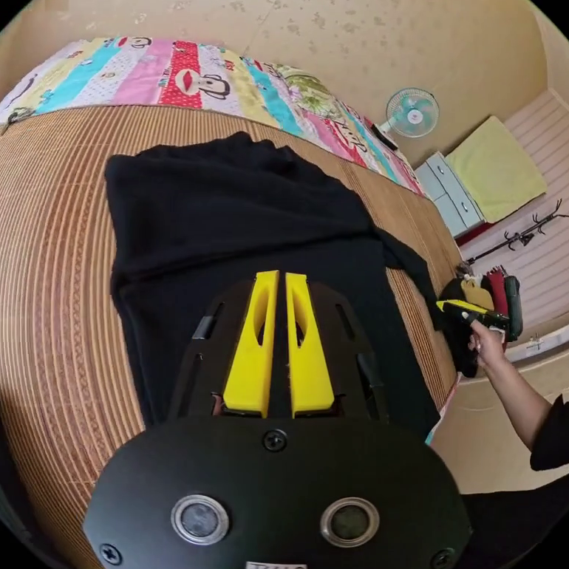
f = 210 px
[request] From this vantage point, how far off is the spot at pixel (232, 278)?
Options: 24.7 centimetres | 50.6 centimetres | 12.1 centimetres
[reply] 24.7 centimetres
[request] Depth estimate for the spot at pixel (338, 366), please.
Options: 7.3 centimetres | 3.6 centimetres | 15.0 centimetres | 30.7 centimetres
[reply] 7.3 centimetres
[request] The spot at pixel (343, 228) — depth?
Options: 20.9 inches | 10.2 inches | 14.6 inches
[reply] 14.6 inches
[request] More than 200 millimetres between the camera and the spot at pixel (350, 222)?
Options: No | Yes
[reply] Yes
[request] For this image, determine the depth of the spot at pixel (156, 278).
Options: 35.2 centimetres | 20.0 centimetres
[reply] 20.0 centimetres
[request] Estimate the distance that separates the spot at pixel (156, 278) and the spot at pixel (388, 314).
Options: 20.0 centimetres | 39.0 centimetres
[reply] 39.0 centimetres
